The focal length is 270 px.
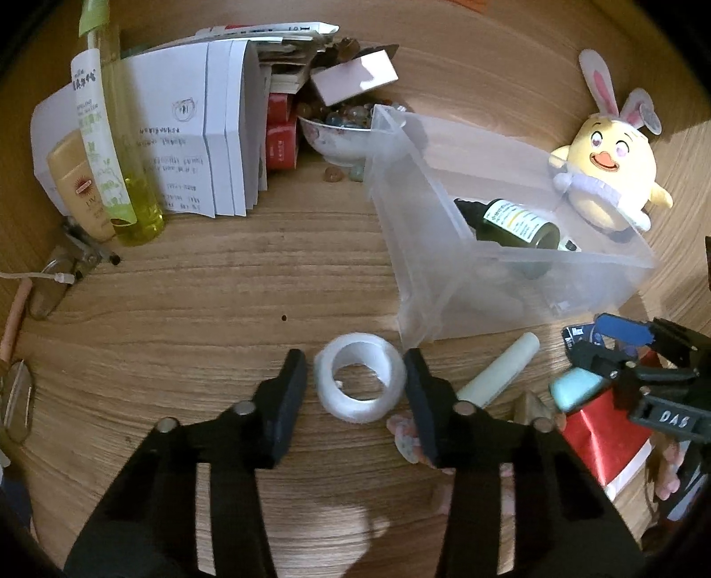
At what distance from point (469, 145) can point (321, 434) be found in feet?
0.80

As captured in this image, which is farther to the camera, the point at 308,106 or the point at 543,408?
the point at 308,106

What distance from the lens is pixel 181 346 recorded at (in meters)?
0.13

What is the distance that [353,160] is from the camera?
23.6 cm

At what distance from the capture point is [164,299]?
0.14 metres

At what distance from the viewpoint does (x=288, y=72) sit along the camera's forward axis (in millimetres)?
158

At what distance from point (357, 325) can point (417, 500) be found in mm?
98

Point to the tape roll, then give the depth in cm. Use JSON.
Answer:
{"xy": [360, 383], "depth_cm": 12.9}

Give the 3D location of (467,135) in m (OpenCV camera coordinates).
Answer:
(0.098, -0.132, 0.197)

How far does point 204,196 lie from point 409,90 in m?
0.26

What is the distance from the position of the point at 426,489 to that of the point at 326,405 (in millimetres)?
64

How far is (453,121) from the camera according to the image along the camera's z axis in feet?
0.96

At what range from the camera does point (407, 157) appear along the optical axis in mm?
126

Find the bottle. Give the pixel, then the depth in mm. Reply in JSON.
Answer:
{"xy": [518, 222], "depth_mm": 154}

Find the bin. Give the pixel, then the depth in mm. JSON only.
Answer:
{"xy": [427, 285], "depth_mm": 119}

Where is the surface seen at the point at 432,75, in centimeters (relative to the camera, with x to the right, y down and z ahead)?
(9.2, -25.2, 24.4)

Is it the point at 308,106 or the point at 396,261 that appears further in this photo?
the point at 308,106

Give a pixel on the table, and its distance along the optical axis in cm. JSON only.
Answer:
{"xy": [200, 303], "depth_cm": 14.5}

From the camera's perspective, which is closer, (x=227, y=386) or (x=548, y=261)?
(x=548, y=261)

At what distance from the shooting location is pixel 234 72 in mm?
107

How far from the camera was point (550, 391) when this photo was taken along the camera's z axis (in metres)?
0.13
